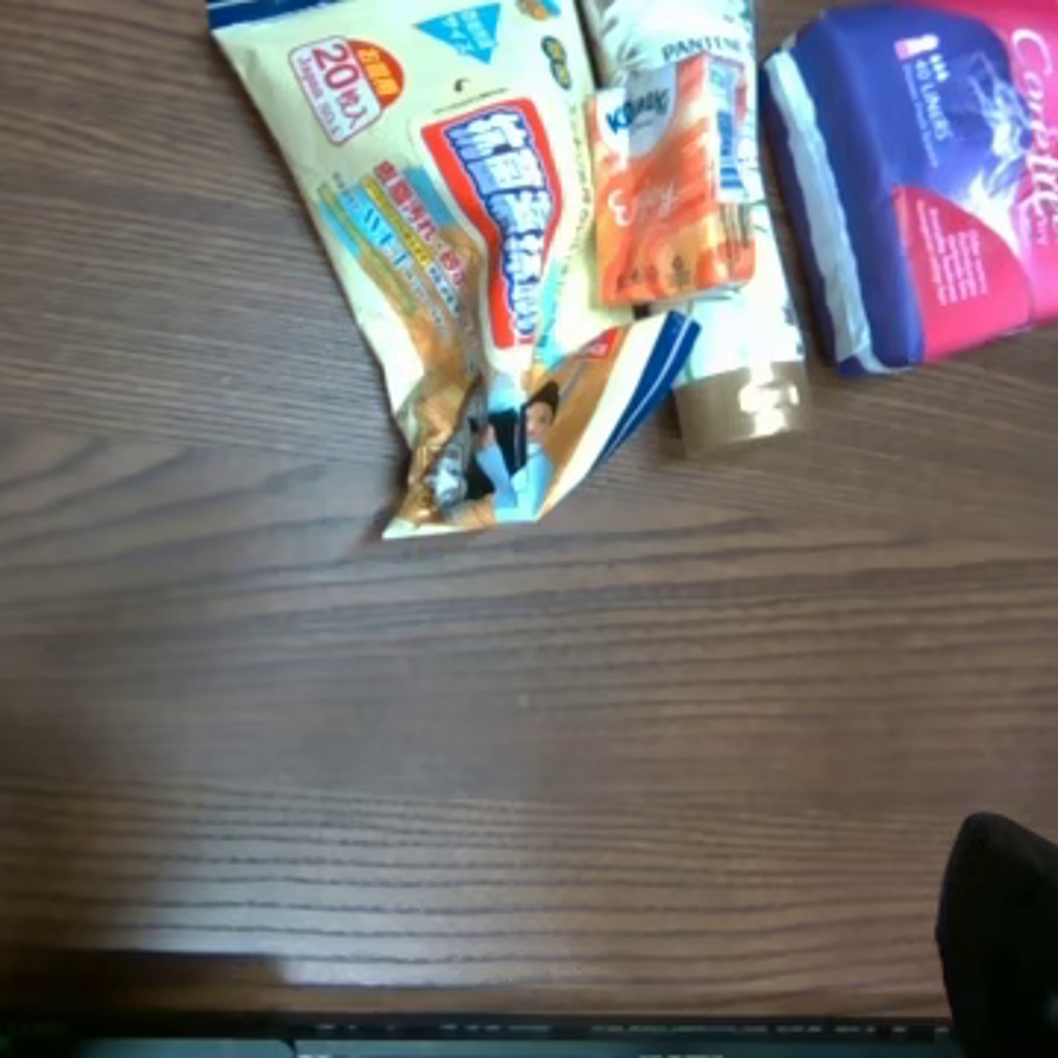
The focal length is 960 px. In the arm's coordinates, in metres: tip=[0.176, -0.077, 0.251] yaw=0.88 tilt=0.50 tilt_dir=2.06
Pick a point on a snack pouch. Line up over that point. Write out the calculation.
Snack pouch: at (415, 92)
Going straight down, the gripper lands at: (271, 624)
Error right in the picture ≈ 0.043 m
Error up in the picture ≈ 0.181 m
Picture right, in the arm's axes = (cos(yaw), sin(yaw)) = (cos(0.88), sin(0.88)) = (0.637, 0.771)
Picture up, in the arm's axes = (-sin(yaw), cos(yaw)) = (-0.771, 0.637)
Move = error right × picture right + error up × picture up = 0.043 × (0.637, 0.771) + 0.181 × (-0.771, 0.637) = (-0.112, 0.148) m
New position = tip + move = (0.176, -0.077) + (-0.112, 0.148) = (0.064, 0.071) m
Distance to move = √((-0.112)² + 0.148²) = 0.186 m
Lined up to begin with (within 0.02 m)? 0.186 ≥ 0.02, so no
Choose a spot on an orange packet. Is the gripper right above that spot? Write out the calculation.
Orange packet: at (677, 251)
Going straight down, the gripper lands at: (271, 624)
Error right in the picture ≈ 0.129 m
Error up in the picture ≈ 0.129 m
Picture right, in the arm's axes = (cos(yaw), sin(yaw)) = (cos(0.88), sin(0.88)) = (0.637, 0.771)
Picture up, in the arm's axes = (-sin(yaw), cos(yaw)) = (-0.771, 0.637)
Move = error right × picture right + error up × picture up = 0.129 × (0.637, 0.771) + 0.129 × (-0.771, 0.637) = (-0.017, 0.182) m
New position = tip + move = (0.176, -0.077) + (-0.017, 0.182) = (0.159, 0.105) m
Distance to move = √((-0.017)² + 0.182²) = 0.183 m
Lined up (within 0.02 m)? 0.183 ≥ 0.02, so no
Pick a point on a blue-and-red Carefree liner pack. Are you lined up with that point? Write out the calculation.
Blue-and-red Carefree liner pack: at (959, 133)
Going straight down, the gripper lands at: (271, 624)
Error right in the picture ≈ 0.236 m
Error up in the picture ≈ 0.179 m
Picture right, in the arm's axes = (cos(yaw), sin(yaw)) = (cos(0.88), sin(0.88)) = (0.637, 0.771)
Picture up, in the arm's axes = (-sin(yaw), cos(yaw)) = (-0.771, 0.637)
Move = error right × picture right + error up × picture up = 0.236 × (0.637, 0.771) + 0.179 × (-0.771, 0.637) = (0.012, 0.296) m
New position = tip + move = (0.176, -0.077) + (0.012, 0.296) = (0.188, 0.219) m
Distance to move = √(0.012² + 0.296²) = 0.296 m
Lined up (within 0.02 m)? 0.296 ≥ 0.02, so no
